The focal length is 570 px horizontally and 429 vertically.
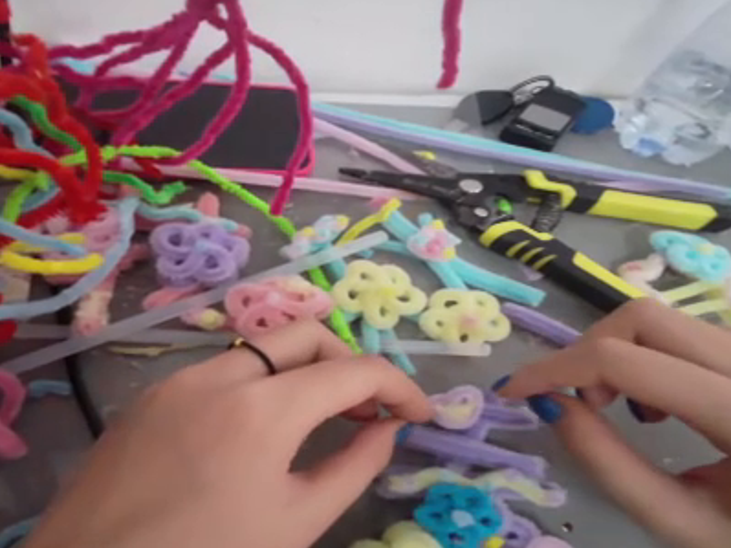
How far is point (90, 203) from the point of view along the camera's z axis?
19.0cm

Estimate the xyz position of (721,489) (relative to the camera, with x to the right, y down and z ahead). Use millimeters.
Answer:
(93, 77, 161)

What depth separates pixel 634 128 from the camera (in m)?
0.362

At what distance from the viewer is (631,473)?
6.68 inches

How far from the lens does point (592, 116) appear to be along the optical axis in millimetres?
363

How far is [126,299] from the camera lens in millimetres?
231

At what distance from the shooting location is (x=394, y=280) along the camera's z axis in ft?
0.822

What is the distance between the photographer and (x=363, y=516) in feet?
0.673

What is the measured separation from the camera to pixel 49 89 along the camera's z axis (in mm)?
165

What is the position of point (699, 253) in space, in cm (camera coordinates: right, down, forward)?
(15.2, -1.2, 28.7)

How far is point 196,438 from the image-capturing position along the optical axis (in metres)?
0.129
